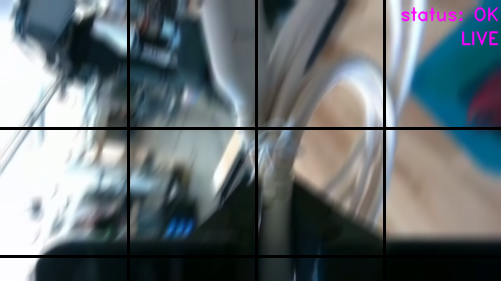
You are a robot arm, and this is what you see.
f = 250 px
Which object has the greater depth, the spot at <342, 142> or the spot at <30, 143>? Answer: The spot at <30, 143> is farther.
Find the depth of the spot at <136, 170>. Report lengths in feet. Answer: I'd estimate 14.2 ft.
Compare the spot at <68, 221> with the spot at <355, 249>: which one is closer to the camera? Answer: The spot at <355, 249> is the nearer one.
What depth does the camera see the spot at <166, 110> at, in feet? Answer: Looks like 15.9 ft.
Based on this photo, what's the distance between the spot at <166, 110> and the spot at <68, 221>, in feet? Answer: I'd say 7.8 ft.
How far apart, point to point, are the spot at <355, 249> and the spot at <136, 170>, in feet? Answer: My estimate is 15.6 ft.
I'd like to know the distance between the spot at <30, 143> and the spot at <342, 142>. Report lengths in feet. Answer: That's roughly 15.7 ft.
